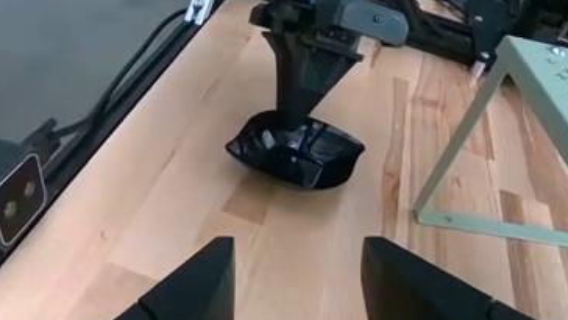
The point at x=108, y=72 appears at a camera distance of 1.74 metres.
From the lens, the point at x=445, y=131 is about 0.49 metres away.
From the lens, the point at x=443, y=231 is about 0.39 metres away.
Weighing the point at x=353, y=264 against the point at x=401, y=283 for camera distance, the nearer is the point at x=401, y=283.
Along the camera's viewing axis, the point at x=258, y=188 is 0.38 metres out.
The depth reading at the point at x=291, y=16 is 0.34 metres.
